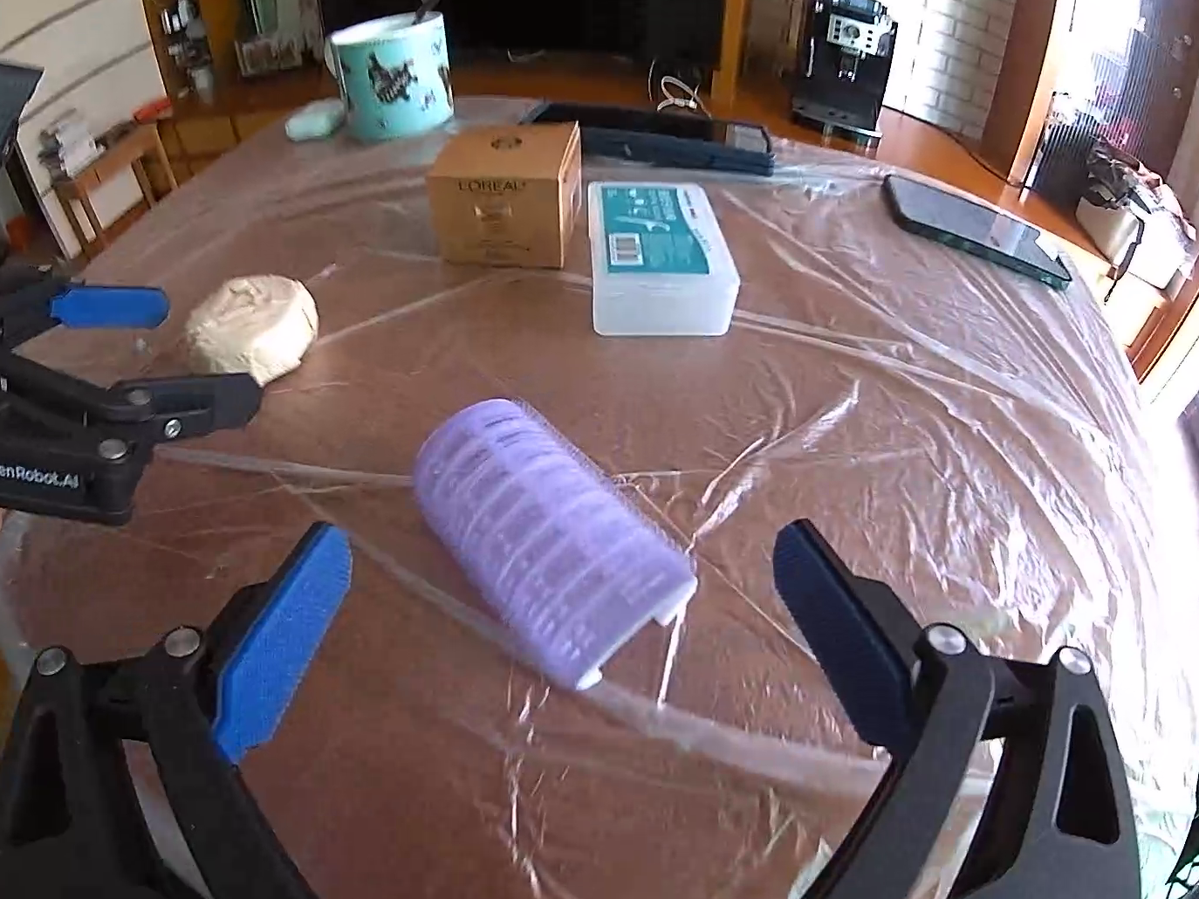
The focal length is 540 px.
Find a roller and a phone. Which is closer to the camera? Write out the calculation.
Roller: pixel (544, 538), depth ≈ 11.4 cm
Phone: pixel (976, 229), depth ≈ 25.6 cm
Depths: 11.4 < 25.6
Closer to the camera: roller
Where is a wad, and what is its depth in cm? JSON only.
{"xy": [252, 325], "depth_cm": 17.6}
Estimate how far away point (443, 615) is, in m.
0.133
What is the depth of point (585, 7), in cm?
112.2
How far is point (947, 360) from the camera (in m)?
0.191
